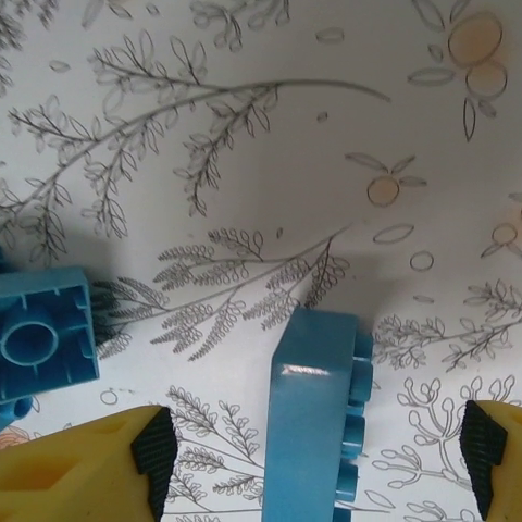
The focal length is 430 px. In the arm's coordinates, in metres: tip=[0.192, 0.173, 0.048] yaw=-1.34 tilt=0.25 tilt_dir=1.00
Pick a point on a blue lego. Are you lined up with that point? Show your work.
Blue lego: at (312, 413)
Where the gripper would land: (322, 408)
Offset right in the picture ≈ -0.001 m
Offset up in the picture ≈ -0.002 m
Picture right, in the arm's axes = (cos(yaw), sin(yaw)) = (cos(-1.34), sin(-1.34)) = (0.229, -0.973)
Picture up, in the arm's axes = (-sin(yaw), cos(yaw)) = (0.973, 0.229)
Move = offset right × picture right + offset up × picture up = -0.001 × (0.229, -0.973) + (-0.002) × (0.973, 0.229) = (-0.002, 0.001) m
New position = tip + move = (0.192, 0.173) + (-0.002, 0.001) = (0.190, 0.174) m
Length of the move = √((-0.002)² + 0.001²) = 0.002 m
Lined up (within 0.02 m)? 0.002 < 0.02, so yes
